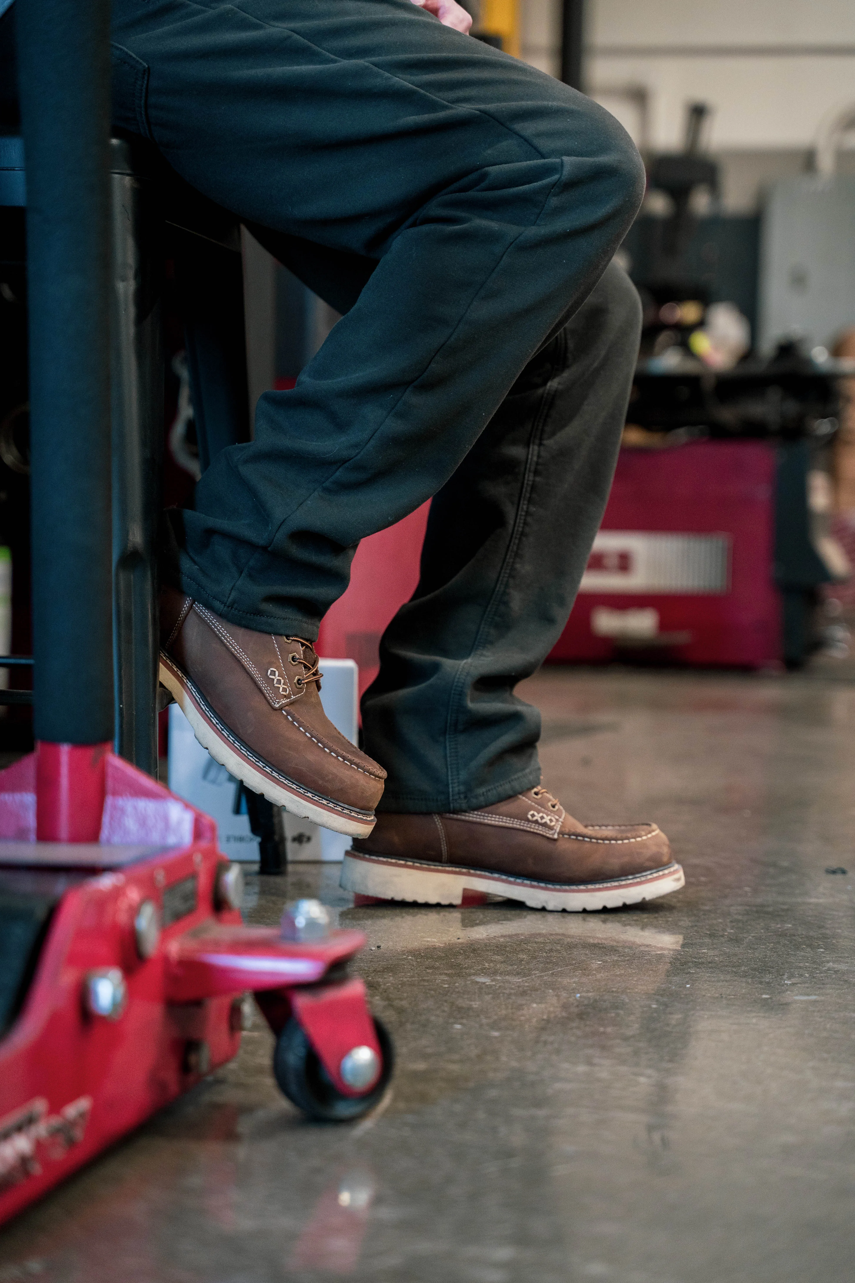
The longest side of the brown leather boot located at (513, 857) is approximately 0.31m.
The physical width of the brown leather boot located at (513, 857) comes out to 0.10m.
The width across the black metal stool leg located at (136, 452) works out to 0.04m.
The depth at the black metal stool leg located at (136, 452) is 1.51m.
